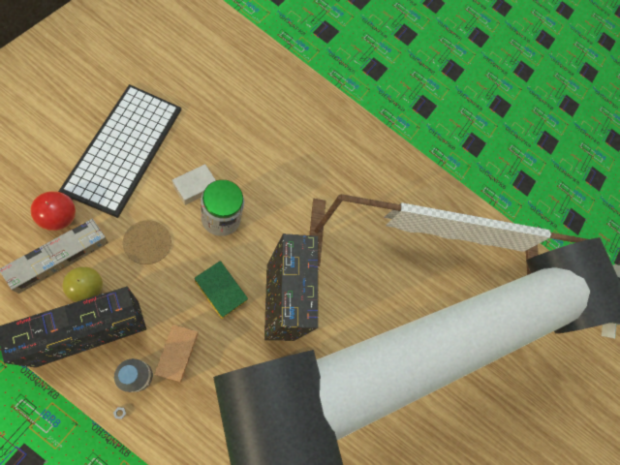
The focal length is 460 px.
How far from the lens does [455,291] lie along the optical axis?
3.572ft

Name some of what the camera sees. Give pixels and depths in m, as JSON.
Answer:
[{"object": "jar", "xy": [222, 207], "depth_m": 0.902}, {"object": "block", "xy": [193, 184], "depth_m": 0.998}, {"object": "sponge", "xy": [221, 289], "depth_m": 0.942}, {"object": "keyboard", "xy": [121, 151], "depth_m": 1.002}]

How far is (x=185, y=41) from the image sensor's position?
45.16 inches

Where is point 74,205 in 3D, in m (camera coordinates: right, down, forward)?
(-0.473, -0.053, 0.921)

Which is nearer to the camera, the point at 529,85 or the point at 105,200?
the point at 105,200

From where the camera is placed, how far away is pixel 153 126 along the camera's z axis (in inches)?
40.83

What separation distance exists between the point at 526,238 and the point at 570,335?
0.347 meters

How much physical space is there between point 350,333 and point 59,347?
0.557 m

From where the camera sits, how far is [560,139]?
8.031 ft

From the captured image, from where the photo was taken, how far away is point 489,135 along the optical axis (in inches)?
92.66

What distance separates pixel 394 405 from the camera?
43.7 cm

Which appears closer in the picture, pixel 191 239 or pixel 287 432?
pixel 287 432

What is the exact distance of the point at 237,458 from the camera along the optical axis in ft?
1.242

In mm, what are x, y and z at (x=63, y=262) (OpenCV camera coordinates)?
(-478, 57, 890)

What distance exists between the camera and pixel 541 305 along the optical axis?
21.01 inches

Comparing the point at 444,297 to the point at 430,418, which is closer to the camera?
the point at 430,418

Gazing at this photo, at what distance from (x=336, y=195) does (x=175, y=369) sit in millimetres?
527

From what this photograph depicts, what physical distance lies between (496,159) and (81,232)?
6.596 ft
